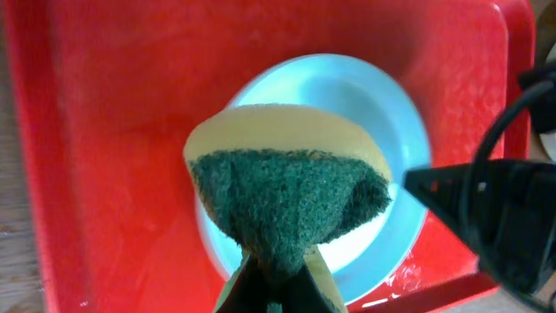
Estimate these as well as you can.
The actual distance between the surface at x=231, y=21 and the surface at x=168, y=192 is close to 12.3 cm.
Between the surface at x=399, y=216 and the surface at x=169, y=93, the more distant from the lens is the surface at x=399, y=216.
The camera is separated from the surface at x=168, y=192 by 18.8 cm.
